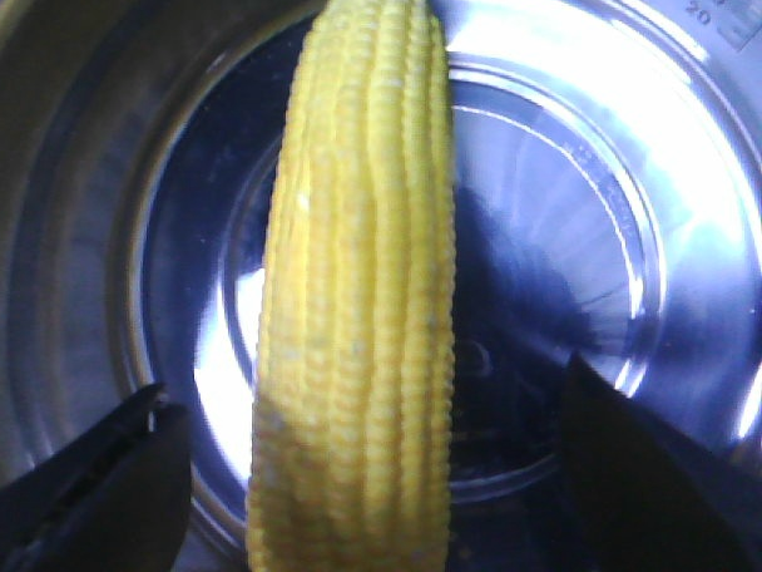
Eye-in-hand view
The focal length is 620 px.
What translation, sideways and vertical only, points the jaws at the corn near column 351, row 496? [mm] Count right and down as positive.
[-4, 11]
